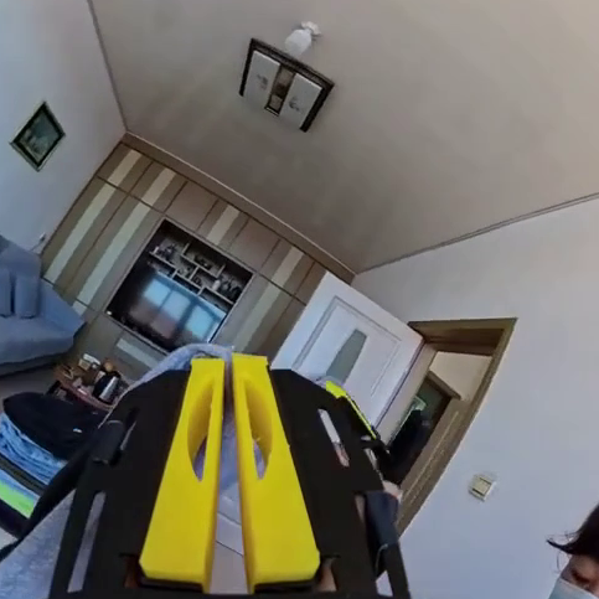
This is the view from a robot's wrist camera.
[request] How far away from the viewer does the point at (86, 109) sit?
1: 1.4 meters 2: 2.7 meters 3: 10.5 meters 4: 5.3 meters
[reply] 2
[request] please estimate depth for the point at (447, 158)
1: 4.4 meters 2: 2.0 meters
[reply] 2
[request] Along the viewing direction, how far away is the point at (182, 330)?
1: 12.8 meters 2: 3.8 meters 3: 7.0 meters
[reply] 2
